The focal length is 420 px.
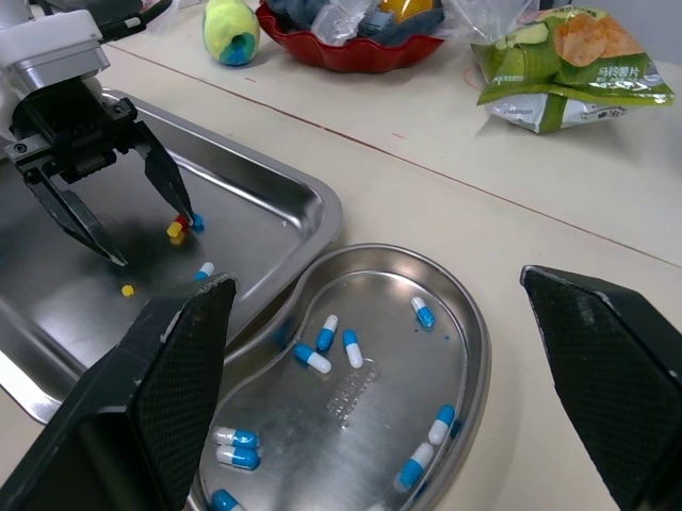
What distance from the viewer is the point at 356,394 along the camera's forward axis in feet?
0.70

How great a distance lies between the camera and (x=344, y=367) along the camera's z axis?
0.22 m

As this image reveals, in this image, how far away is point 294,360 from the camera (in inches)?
8.74

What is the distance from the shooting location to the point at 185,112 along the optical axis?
1.302 feet

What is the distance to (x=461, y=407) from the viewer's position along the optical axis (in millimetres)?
200

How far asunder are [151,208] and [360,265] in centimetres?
16.3

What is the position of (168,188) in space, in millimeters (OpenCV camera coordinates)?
(-115, -45, 277)

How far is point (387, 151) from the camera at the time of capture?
0.36 meters

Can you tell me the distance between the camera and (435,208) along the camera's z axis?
31.1cm

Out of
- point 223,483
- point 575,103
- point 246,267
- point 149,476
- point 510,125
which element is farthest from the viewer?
point 510,125

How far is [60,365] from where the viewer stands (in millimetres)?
211

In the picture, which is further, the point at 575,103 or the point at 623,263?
the point at 575,103

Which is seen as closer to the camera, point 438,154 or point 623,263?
point 623,263

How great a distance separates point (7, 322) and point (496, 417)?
26.3cm

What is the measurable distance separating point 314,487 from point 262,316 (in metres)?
0.09

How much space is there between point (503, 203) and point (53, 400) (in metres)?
0.30

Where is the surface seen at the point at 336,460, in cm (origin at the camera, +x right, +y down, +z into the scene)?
(-0.2, 9.4, 19.0)

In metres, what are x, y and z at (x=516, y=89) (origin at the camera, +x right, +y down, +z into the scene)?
(0.151, -0.143, 0.355)

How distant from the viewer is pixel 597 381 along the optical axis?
0.07 meters

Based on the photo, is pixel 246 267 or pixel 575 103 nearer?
pixel 246 267

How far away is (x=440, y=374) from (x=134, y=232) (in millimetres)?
221

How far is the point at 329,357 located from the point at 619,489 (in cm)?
16.6

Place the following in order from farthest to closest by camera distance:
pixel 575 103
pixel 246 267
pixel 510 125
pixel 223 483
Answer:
1. pixel 510 125
2. pixel 575 103
3. pixel 246 267
4. pixel 223 483
